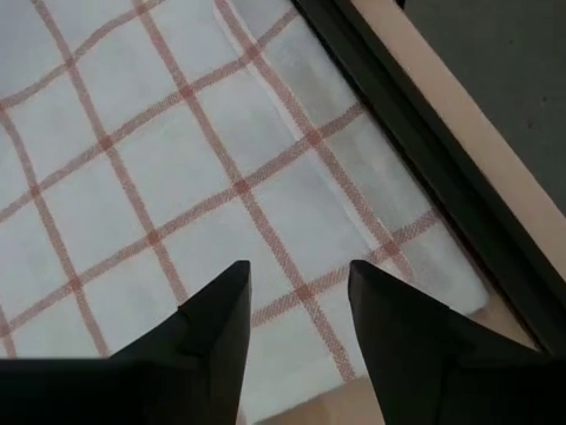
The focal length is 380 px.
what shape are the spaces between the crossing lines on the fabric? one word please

square

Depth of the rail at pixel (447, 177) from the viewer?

18.4 cm.

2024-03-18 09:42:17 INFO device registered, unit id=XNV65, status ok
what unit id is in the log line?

it's XNV65

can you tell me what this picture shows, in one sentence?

a white cloth with reddish-brown checks lies flat beside a dark strip with a light edge, with two black gripper fingers reaching in from the bottom.

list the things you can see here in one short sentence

a checked cloth, a pair of black gripper fingers, a dark strip with a pale edge, and a grey surface in the corner.

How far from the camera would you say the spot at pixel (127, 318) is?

21.5 cm.

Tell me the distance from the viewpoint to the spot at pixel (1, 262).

23.2 cm.

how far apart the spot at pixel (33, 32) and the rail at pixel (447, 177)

27.8 cm.

